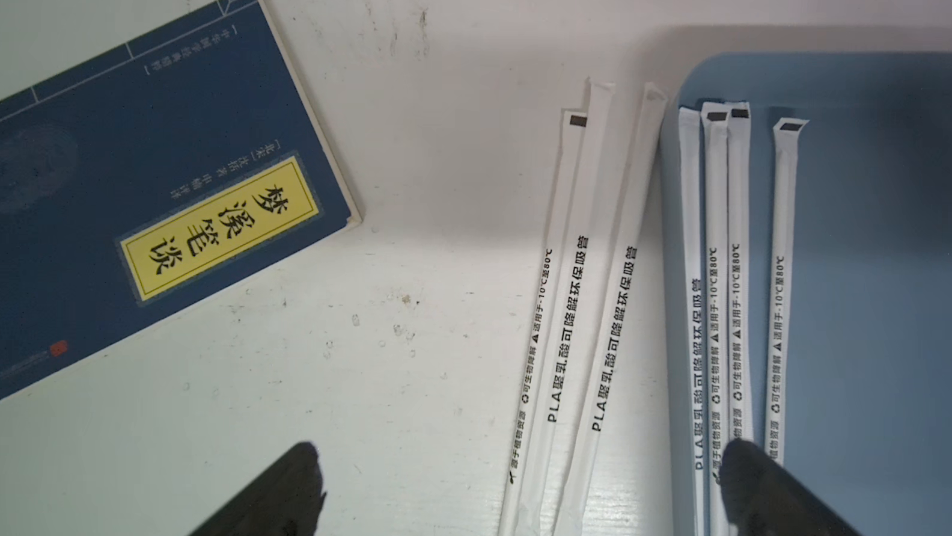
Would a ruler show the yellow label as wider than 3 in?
nope
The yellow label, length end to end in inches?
3.6 in
